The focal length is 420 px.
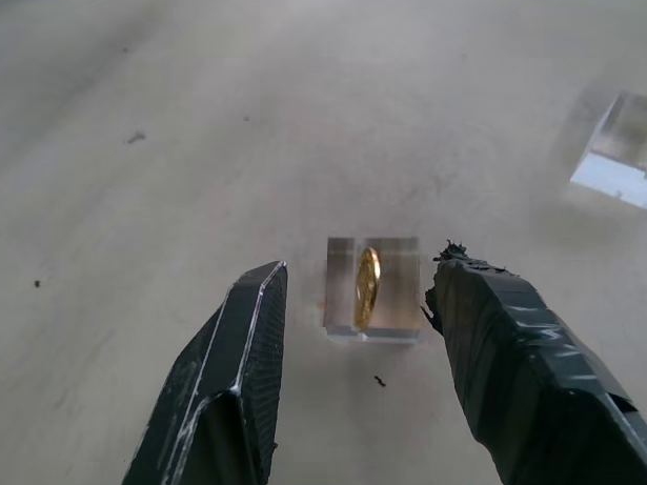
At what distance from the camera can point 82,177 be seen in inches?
6.70

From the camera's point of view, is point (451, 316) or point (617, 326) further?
point (617, 326)

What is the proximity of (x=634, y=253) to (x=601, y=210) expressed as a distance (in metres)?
0.017

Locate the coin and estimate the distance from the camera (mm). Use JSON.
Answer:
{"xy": [366, 285], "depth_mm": 121}

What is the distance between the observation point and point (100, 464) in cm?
11.5

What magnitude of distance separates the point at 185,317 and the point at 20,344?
57 millimetres

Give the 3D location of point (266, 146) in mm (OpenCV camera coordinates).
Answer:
(-23, -39, 167)

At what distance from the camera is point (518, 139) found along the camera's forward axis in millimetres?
156

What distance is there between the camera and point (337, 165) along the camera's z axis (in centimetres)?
15.9

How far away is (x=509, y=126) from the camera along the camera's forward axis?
160mm

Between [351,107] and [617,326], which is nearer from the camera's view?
[617,326]

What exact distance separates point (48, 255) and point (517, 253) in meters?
0.167

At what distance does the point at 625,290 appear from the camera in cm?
12.4

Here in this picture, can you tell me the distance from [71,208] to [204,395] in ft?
0.450

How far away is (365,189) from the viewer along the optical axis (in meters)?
0.152

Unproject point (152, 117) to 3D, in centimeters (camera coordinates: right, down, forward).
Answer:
(-7.7, -5.6, 18.3)

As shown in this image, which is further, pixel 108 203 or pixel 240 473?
pixel 108 203

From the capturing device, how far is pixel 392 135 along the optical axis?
164 mm
